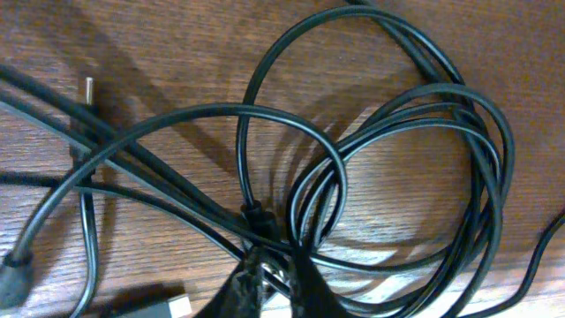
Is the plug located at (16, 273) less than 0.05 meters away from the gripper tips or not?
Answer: no
